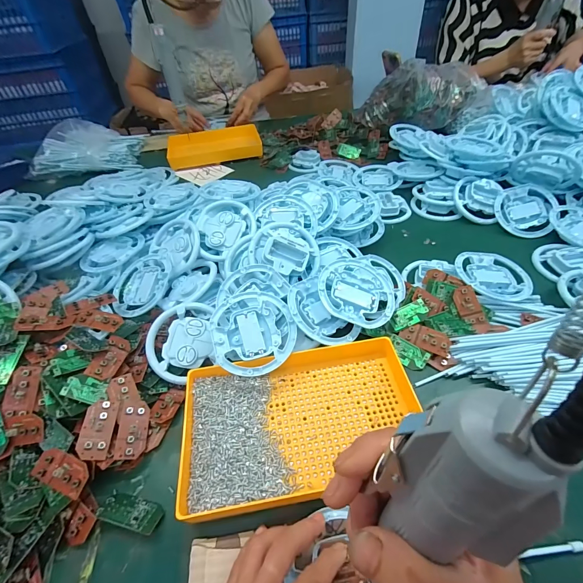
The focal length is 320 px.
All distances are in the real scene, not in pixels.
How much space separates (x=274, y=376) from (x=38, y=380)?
26.1 cm

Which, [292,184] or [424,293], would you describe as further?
[292,184]

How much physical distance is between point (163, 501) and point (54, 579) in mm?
101

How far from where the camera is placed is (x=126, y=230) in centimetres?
55.5

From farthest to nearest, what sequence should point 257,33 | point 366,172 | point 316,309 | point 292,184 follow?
1. point 257,33
2. point 366,172
3. point 292,184
4. point 316,309

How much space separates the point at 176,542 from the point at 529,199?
738mm

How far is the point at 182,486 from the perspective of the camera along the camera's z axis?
28.9 cm

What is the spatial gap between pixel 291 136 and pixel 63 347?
29.76 inches

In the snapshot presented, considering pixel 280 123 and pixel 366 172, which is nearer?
pixel 366 172

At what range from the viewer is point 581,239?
0.511 m

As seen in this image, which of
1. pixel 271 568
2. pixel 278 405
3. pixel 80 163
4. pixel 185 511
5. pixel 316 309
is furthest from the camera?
pixel 80 163

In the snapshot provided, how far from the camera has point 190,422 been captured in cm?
33.7

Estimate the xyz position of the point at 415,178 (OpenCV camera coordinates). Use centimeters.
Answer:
(26.4, -24.1, 67.4)

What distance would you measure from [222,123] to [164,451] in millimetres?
990

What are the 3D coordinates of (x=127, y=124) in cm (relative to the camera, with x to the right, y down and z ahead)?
(-124.3, -126.9, 240.4)

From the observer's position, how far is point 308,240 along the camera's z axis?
0.476 m

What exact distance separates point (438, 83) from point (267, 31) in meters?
0.609

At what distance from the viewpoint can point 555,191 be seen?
0.584 metres

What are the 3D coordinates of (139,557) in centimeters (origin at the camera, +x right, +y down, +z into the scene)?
(-13.8, 24.1, 28.7)

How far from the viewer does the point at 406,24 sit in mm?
2035

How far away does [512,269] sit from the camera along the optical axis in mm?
486

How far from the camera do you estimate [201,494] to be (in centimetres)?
29.9

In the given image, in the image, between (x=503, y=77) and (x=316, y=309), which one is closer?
(x=316, y=309)
